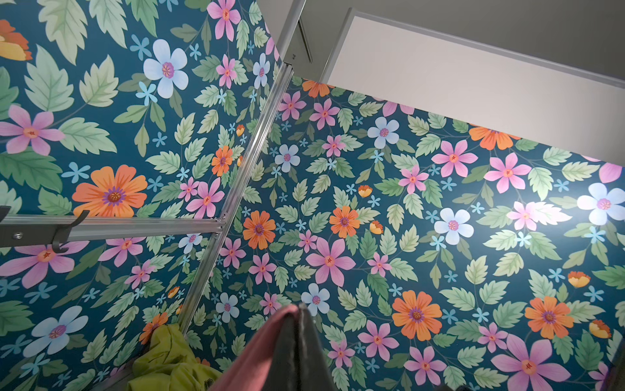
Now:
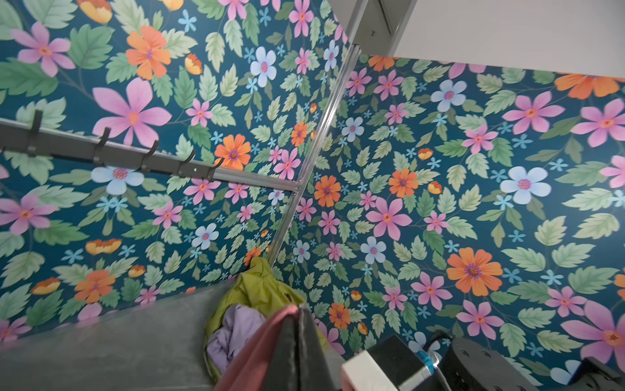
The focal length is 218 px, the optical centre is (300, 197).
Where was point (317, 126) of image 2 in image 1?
[245, 152]
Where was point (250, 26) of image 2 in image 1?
[141, 3]
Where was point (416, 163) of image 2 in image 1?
[357, 200]
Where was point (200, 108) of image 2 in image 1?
[31, 123]
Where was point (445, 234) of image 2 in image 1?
[388, 277]
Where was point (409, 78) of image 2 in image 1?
[346, 110]
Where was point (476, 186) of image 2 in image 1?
[413, 226]
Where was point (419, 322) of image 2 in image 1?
[368, 378]
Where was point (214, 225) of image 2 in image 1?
[77, 308]
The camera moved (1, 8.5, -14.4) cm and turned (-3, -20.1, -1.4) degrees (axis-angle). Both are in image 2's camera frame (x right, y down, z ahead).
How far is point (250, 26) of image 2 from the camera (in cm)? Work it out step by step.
Same point in image 1: (141, 3)
Lens distortion: small, but non-square pixels can throw off triangulation
Depth ≈ 51.8 cm
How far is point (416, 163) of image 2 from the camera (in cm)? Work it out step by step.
Same point in image 1: (357, 200)
Lens distortion: small
Without the rotation = (357, 200) rotated by (3, 20.1, 1.4) degrees = (451, 191)
Shift in x = 451 - 416 = 35 px
Pixels from centre = 451 - 300 = 151 px
Depth = (focal length · move right - pixels from centre · move ahead) / shift = (218 · 1 - 151 · (-14.4)) / 35 = (218 - (-2174.4)) / 35 = 2392.4 / 35 = 68.4 cm
